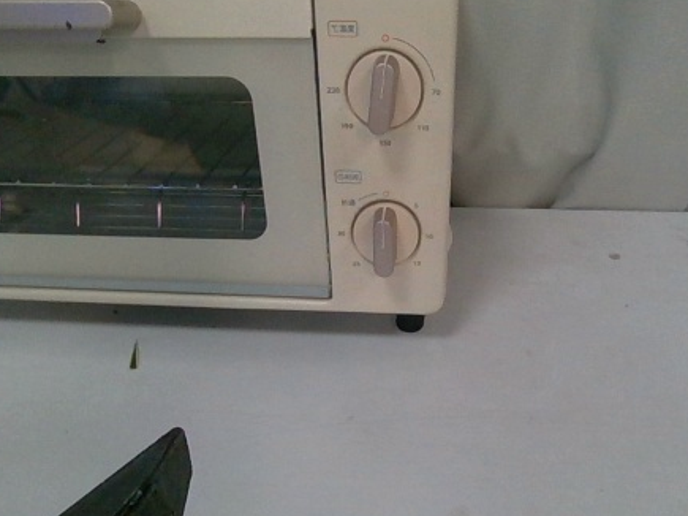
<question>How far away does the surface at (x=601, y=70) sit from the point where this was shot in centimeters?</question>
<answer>47.8cm</answer>
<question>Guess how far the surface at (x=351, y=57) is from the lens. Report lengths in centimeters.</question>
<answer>29.4cm</answer>
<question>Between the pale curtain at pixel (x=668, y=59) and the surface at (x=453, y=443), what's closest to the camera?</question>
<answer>the surface at (x=453, y=443)</answer>
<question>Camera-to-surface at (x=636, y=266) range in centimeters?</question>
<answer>45.6cm</answer>
